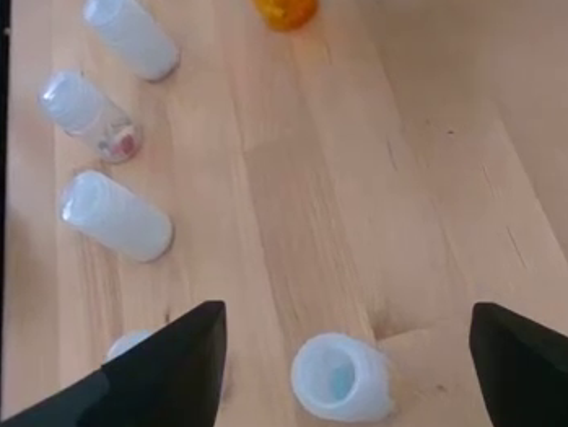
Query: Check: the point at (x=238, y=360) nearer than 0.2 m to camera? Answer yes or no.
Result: no
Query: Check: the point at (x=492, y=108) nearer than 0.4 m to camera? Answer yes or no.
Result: yes
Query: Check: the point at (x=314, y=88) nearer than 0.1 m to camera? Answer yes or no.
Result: no
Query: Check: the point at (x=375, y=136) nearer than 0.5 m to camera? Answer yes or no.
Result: yes
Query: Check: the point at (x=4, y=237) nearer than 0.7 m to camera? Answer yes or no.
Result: yes
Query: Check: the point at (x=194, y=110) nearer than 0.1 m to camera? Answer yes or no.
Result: no
